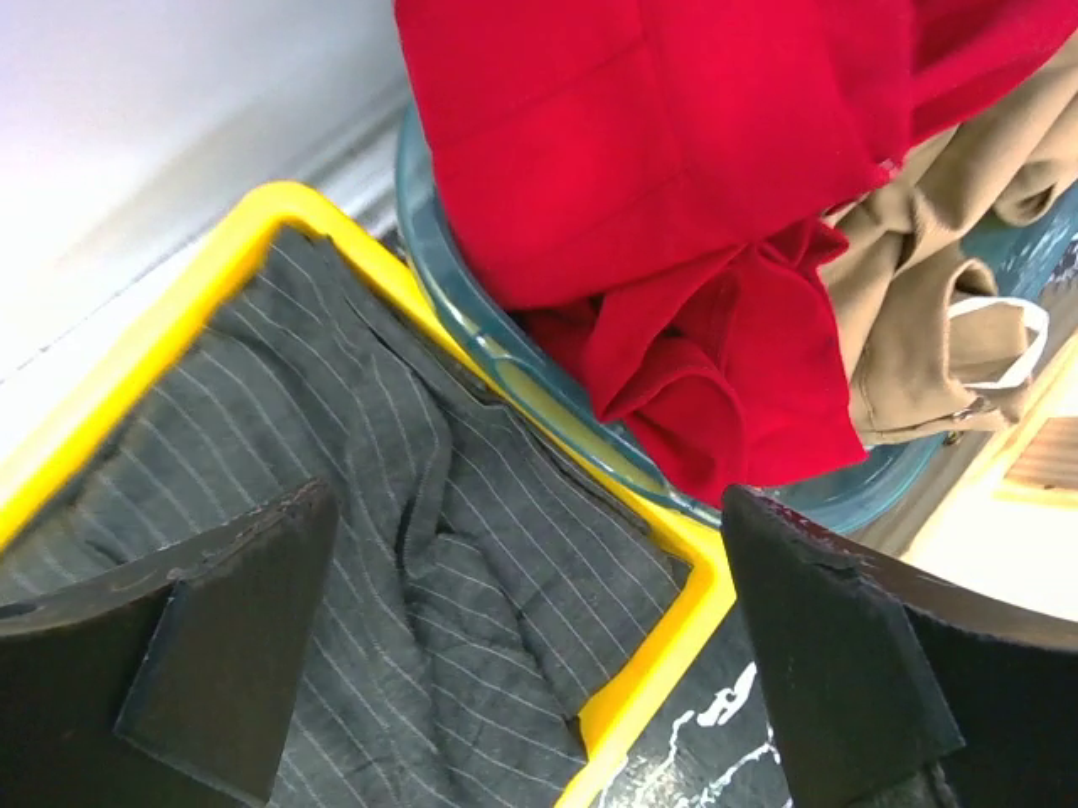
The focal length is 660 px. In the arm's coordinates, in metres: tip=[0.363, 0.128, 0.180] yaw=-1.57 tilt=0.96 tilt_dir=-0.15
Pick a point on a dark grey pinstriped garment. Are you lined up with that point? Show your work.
Dark grey pinstriped garment: at (492, 590)
Going straight down, the gripper lands at: (470, 478)
Offset right in the picture ≈ 0.009 m
Offset up in the picture ≈ -0.045 m
Picture right, in the arm's axes = (cos(yaw), sin(yaw)) = (cos(-1.57), sin(-1.57)) = (0.001, -1.000)
Picture up, in the arm's axes = (-sin(yaw), cos(yaw)) = (1.000, 0.001)
Move = offset right × picture right + offset up × picture up = 0.009 × (0.001, -1.000) + (-0.045) × (1.000, 0.001) = (-0.045, -0.009) m
Goal = tip + move = (0.363, 0.128) + (-0.045, -0.009) = (0.318, 0.119) m
Distance to move = √((-0.045)² + (-0.009)²) = 0.046 m
Lined up (within 0.02 m)? 0.046 ≥ 0.02, so no
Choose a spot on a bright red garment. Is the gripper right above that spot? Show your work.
Bright red garment: at (642, 159)
Going straight down, the gripper lands at: (470, 478)
Offset right in the picture ≈ 0.035 m
Offset up in the picture ≈ 0.093 m
Picture right, in the arm's axes = (cos(yaw), sin(yaw)) = (cos(-1.57), sin(-1.57)) = (0.001, -1.000)
Picture up, in the arm's axes = (-sin(yaw), cos(yaw)) = (1.000, 0.001)
Move = offset right × picture right + offset up × picture up = 0.035 × (0.001, -1.000) + 0.093 × (1.000, 0.001) = (0.093, -0.035) m
Goal = tip + move = (0.363, 0.128) + (0.093, -0.035) = (0.456, 0.093) m
Distance to move = √(0.093² + (-0.035)²) = 0.099 m
Lined up (within 0.02 m)? 0.099 ≥ 0.02, so no
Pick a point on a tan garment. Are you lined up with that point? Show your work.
Tan garment: at (1008, 160)
Going straight down, the gripper lands at: (470, 478)
Offset right in the picture ≈ 0.177 m
Offset up in the picture ≈ 0.116 m
Picture right, in the arm's axes = (cos(yaw), sin(yaw)) = (cos(-1.57), sin(-1.57)) = (0.001, -1.000)
Picture up, in the arm's axes = (-sin(yaw), cos(yaw)) = (1.000, 0.001)
Move = offset right × picture right + offset up × picture up = 0.177 × (0.001, -1.000) + 0.116 × (1.000, 0.001) = (0.116, -0.177) m
Goal = tip + move = (0.363, 0.128) + (0.116, -0.177) = (0.479, -0.049) m
Distance to move = √(0.116² + (-0.177)²) = 0.212 m
Lined up (within 0.02 m)? 0.212 ≥ 0.02, so no
